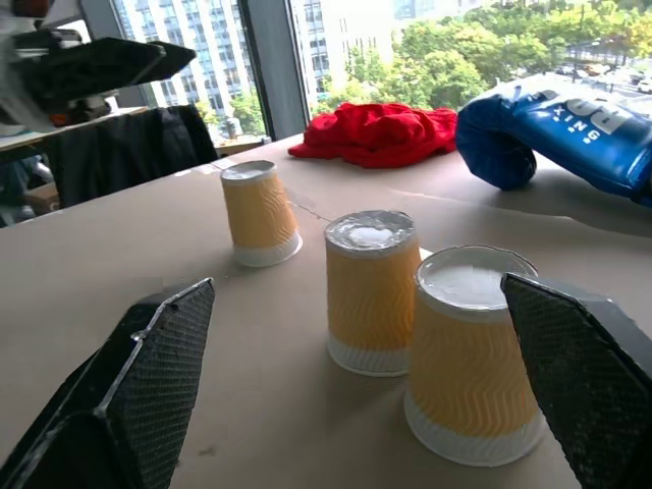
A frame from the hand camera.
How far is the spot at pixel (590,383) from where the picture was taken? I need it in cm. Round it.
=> Roughly 7 centimeters
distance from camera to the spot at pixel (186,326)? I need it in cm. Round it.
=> Roughly 8 centimeters
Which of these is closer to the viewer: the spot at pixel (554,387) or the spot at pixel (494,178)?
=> The spot at pixel (554,387)
